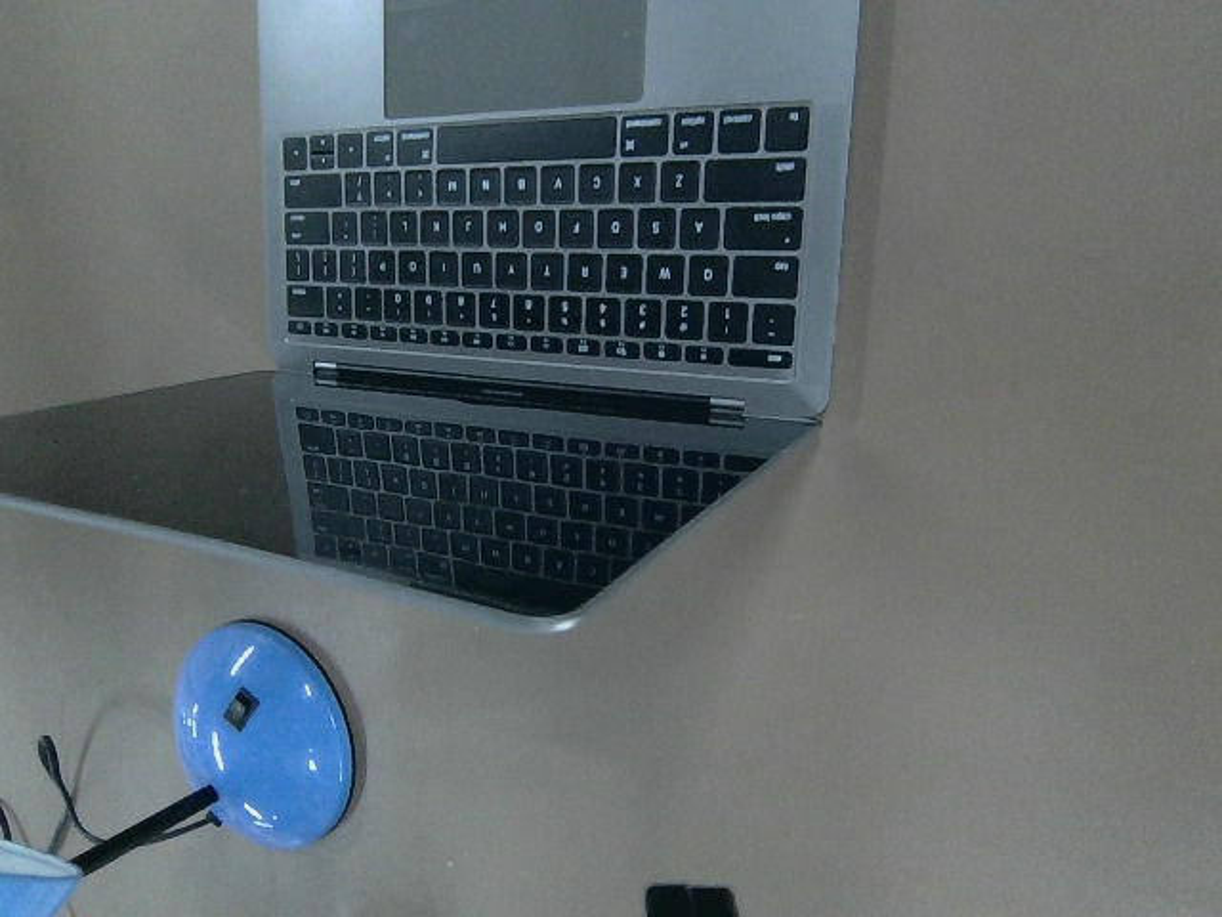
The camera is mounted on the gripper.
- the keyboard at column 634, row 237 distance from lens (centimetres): 37.0
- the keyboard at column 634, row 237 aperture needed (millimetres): 103
